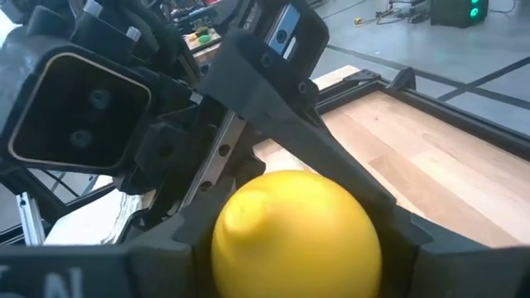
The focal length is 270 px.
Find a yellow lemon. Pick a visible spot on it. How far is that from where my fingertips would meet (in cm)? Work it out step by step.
Where the fingertips would meet: pixel (291, 194), depth ≈ 10.9 cm
Yellow lemon: pixel (296, 251), depth ≈ 6.4 cm
Forward = object depth − fingertip depth = 6.4 − 10.9 = -4.5 cm
Right of the fingertips ≈ -0.3 cm
Down from the fingertips ≈ 0.6 cm
Total distance = √(forward² + right² + down²) = √((-4.5)² + (-0.3)² + 0.6²) = 4.5 cm
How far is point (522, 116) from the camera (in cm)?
147.3
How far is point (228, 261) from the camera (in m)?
0.07
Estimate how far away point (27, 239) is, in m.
0.47
